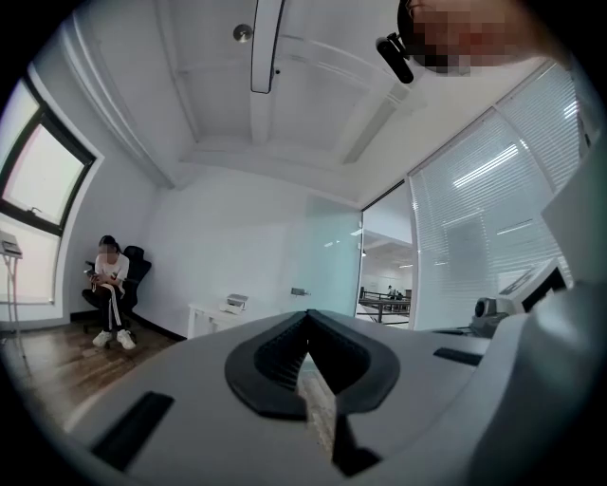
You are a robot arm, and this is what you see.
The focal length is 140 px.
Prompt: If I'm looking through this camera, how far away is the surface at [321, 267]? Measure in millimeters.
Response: About 1827 mm.

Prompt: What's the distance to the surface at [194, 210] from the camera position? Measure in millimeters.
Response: About 1635 mm.

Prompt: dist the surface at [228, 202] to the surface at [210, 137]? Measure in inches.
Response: About 64.2 in.

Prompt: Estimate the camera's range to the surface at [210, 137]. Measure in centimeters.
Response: About 203.1 cm.

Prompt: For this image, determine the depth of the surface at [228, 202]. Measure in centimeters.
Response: About 176.6 cm.

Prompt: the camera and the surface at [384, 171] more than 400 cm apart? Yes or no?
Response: No.

